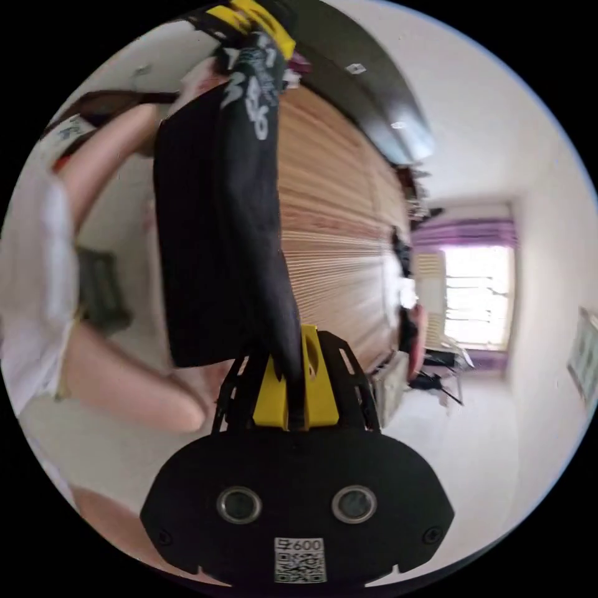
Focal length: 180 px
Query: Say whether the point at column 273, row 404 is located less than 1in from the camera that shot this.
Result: no
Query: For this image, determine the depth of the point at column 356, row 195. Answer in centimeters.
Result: 71.5cm
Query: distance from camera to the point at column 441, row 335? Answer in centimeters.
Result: 329.3cm
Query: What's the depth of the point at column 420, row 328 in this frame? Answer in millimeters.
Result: 1267mm
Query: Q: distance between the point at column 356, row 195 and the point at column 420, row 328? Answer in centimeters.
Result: 118.0cm
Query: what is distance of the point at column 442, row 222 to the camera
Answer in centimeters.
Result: 271.9cm
